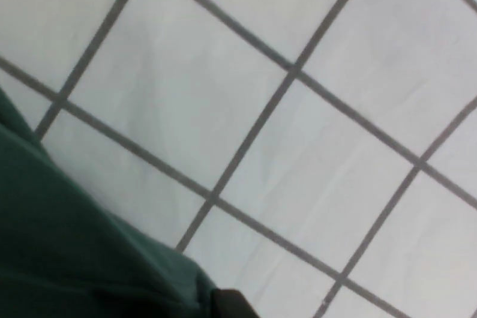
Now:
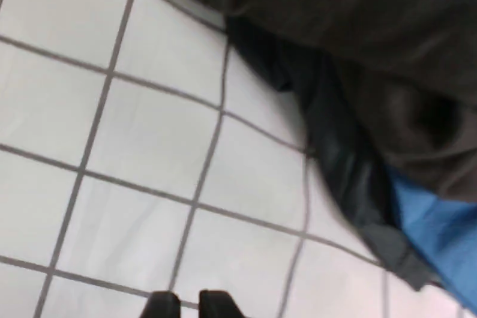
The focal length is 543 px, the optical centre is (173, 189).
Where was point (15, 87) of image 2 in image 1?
out of view
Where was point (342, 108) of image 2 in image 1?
out of view
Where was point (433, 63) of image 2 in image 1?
out of view
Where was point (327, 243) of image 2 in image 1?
out of view
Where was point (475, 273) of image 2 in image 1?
out of view
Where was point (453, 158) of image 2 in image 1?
out of view
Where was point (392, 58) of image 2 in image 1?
out of view
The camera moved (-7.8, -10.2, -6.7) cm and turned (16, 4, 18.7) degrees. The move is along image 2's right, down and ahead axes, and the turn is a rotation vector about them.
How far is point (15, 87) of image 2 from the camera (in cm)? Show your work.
Same point in image 1: out of view, so can't triangulate
Depth by eye: about 19.9 cm
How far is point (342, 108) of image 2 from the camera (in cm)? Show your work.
Same point in image 1: out of view, so can't triangulate
Depth by eye: about 23.2 cm
